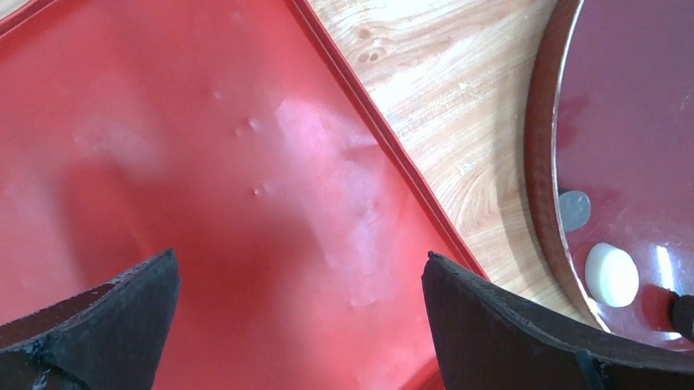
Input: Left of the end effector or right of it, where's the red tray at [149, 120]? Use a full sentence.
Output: With respect to the fingers, the red tray at [149, 120] is located on the left.
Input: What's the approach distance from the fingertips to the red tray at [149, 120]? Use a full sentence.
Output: Depth-wise, along the approach, the red tray at [149, 120] lies in front of the fingers by 5.9 centimetres.
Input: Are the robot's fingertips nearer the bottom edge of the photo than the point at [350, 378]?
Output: No.
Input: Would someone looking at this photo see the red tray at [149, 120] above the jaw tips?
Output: Yes.
